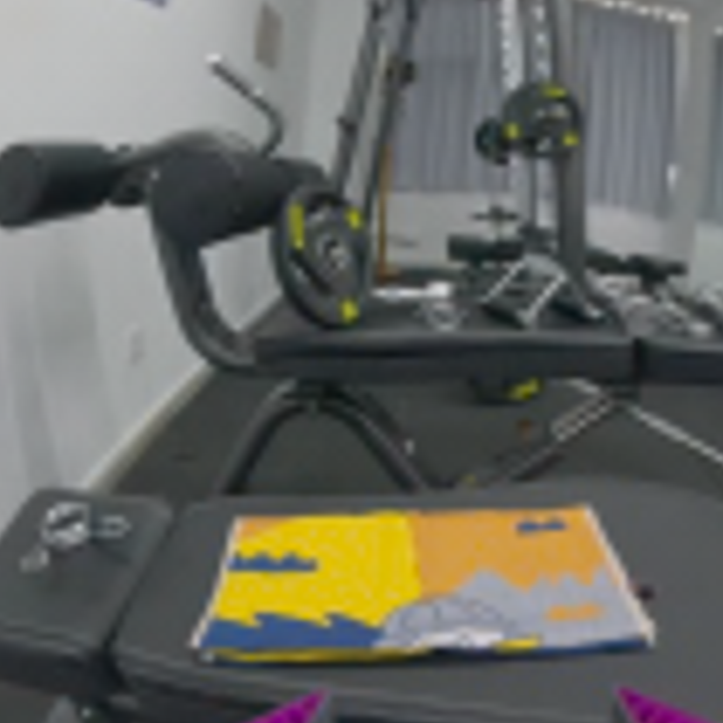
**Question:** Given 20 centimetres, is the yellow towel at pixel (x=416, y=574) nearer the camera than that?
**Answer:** no

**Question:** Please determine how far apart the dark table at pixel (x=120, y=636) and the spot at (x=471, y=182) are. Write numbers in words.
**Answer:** four hundred sixty-four centimetres

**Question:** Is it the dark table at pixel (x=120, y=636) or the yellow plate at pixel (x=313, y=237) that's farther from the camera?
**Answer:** the yellow plate

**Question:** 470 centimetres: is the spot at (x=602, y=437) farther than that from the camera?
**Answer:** no

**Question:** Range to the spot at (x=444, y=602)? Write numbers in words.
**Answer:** forty-six centimetres

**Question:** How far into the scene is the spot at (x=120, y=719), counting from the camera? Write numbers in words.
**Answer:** fifty-three centimetres

